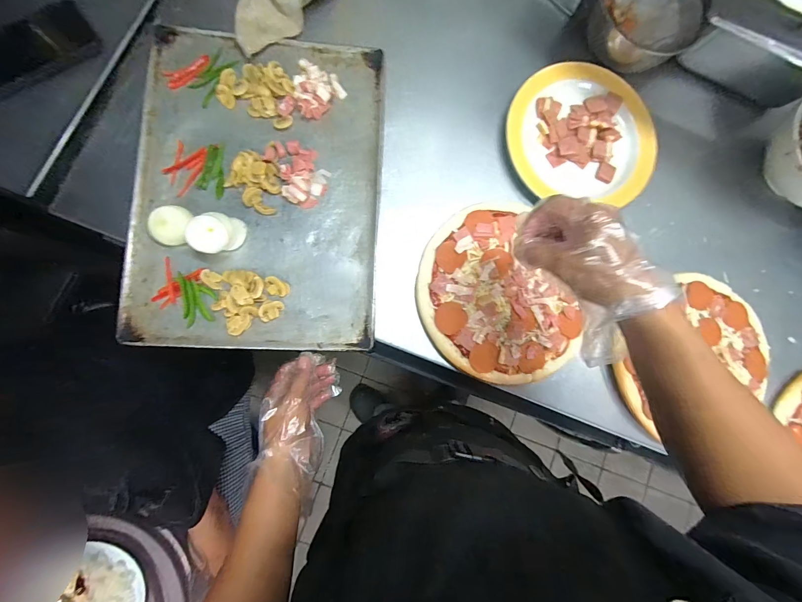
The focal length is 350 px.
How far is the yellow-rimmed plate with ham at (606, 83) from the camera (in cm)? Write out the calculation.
Opposite edges: (505, 135), (656, 135)
Physical size ≈ 23.5 cm
Size in the image = 656 − 505 = 151 px
Depth = focal length × physical size / size in the image = 350 × 23.5 / 151 = 54.5 cm
